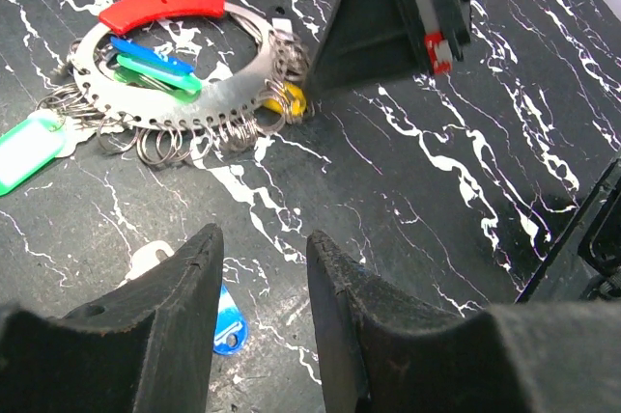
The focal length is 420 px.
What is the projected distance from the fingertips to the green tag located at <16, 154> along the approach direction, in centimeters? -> 5.7 centimeters
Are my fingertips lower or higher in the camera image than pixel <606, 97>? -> Lower
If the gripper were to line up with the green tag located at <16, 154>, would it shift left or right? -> Left
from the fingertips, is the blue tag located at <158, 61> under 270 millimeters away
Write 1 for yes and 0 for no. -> 1
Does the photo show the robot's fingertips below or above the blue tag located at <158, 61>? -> Below
